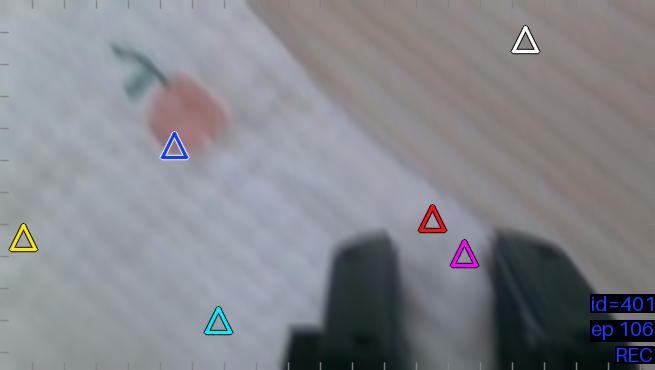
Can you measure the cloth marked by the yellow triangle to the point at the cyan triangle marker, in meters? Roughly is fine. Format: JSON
{"result_m": 0.05}

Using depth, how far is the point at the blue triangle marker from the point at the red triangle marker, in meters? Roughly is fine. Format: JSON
{"result_m": 0.05}

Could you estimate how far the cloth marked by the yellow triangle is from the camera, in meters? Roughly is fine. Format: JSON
{"result_m": 0.13}

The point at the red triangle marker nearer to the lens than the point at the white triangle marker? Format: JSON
{"result": true}

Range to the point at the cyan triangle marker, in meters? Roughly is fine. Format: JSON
{"result_m": 0.10}

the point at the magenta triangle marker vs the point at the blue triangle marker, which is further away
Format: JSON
{"result": "point at the blue triangle marker"}

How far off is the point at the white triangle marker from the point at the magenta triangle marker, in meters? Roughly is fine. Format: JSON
{"result_m": 0.06}

